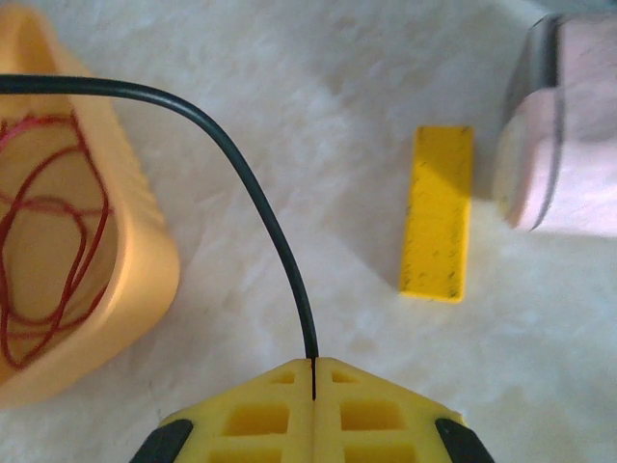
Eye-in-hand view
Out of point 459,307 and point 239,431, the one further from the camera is point 459,307.
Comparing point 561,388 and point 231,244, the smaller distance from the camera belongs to point 561,388.
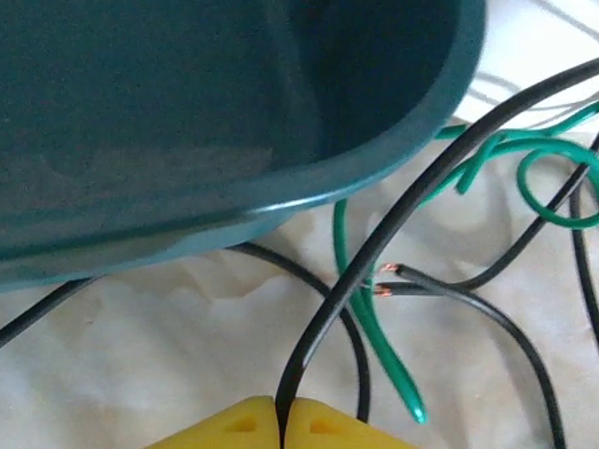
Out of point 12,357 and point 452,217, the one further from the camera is point 452,217.
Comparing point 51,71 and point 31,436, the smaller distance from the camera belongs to point 31,436.
